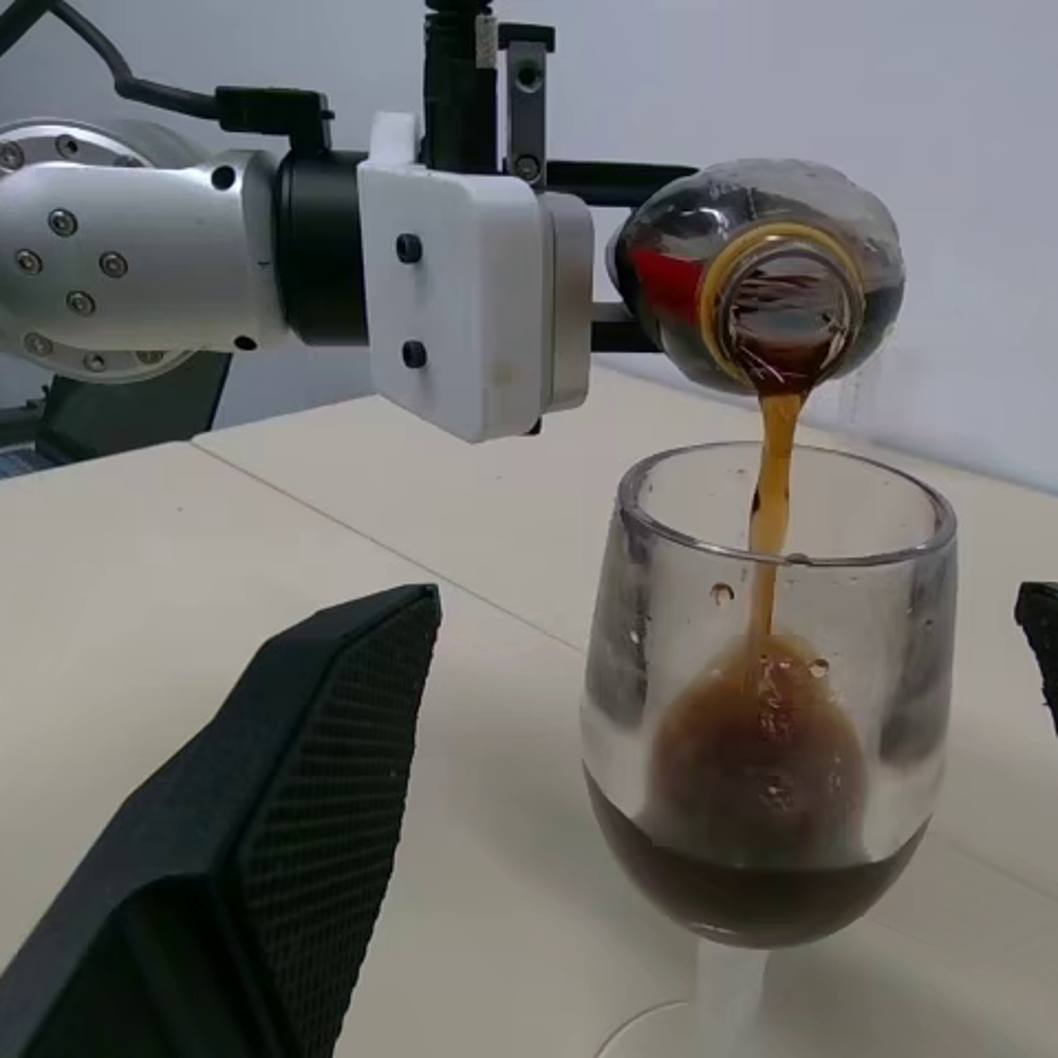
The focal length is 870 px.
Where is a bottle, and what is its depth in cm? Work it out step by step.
Pixel: (757, 265)
Edges: (651, 334), (887, 210)
Size in the image = √((887 - 651)² + (334 - 210)²) = 267 px
True size ≈ 5.2 cm
Depth = focal length · true size / size in the image = 870 · 5.2 / 267 = 16.9 cm
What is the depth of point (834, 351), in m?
0.160
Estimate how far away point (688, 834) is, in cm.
15.8
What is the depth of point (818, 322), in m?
0.158
